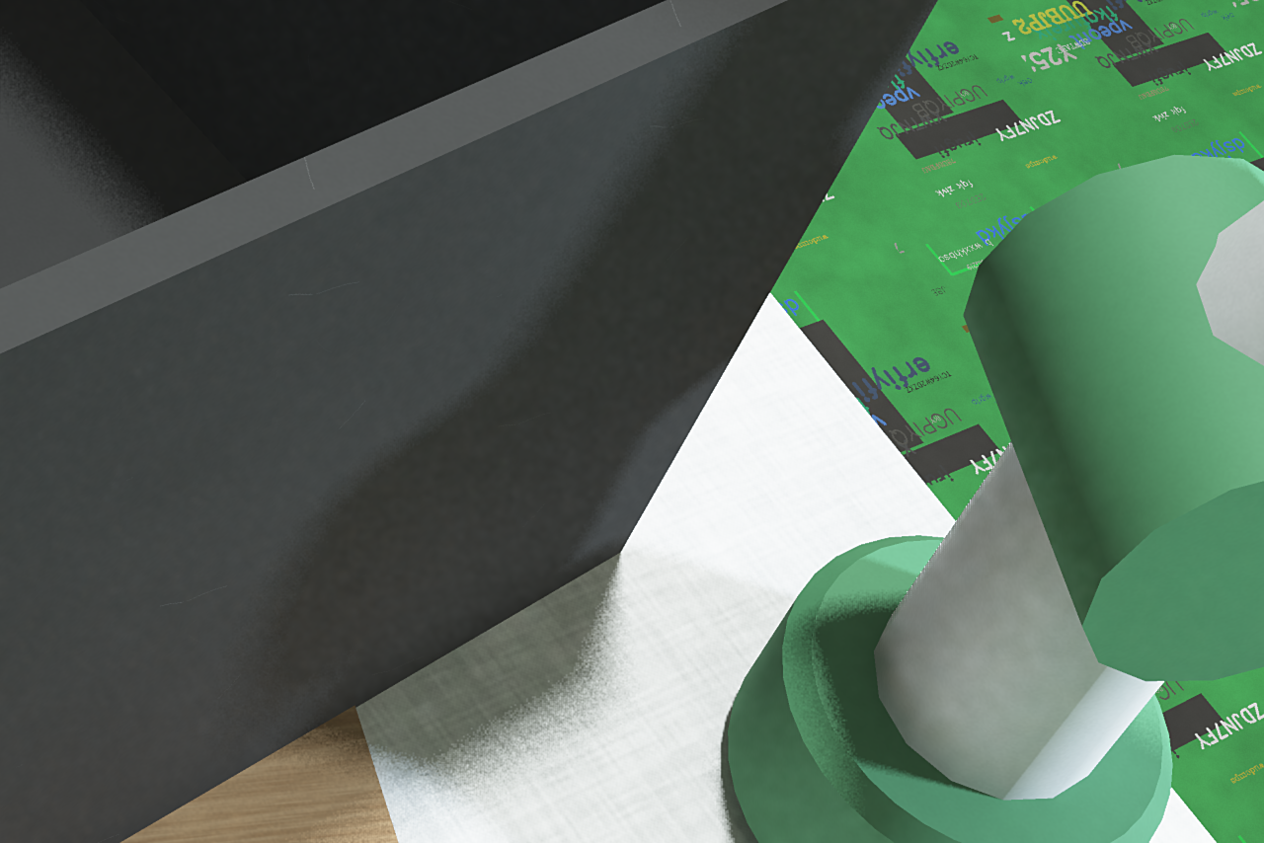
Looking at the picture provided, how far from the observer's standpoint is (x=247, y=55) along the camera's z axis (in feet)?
2.111

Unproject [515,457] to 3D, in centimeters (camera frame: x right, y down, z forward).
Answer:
(-1.9, 0.6, 55.0)

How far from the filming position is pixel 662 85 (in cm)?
47.3

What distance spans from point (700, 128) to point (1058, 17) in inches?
72.28

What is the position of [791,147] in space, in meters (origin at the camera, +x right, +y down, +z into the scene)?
(0.026, -0.044, 0.532)

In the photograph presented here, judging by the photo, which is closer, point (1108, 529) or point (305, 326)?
point (305, 326)

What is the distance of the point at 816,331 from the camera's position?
2013 mm

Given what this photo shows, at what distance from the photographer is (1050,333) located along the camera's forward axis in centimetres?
52.9

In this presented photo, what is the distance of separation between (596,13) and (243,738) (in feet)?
0.454

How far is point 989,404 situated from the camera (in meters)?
2.025

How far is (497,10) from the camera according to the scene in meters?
0.589

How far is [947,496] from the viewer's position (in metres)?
1.963

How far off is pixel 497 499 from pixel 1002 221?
160.6 centimetres

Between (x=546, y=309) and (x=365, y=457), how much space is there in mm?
36

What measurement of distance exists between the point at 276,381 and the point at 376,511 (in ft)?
0.231

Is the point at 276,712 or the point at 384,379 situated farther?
the point at 276,712

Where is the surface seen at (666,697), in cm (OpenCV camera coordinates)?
(0.6, 5.1, 61.7)

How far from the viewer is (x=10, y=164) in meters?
0.640

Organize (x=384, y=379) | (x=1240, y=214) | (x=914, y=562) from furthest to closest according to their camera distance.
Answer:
(x=914, y=562), (x=1240, y=214), (x=384, y=379)

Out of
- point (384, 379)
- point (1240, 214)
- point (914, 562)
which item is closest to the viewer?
point (384, 379)

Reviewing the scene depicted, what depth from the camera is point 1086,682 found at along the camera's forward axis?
0.557 metres

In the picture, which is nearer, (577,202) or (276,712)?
(577,202)
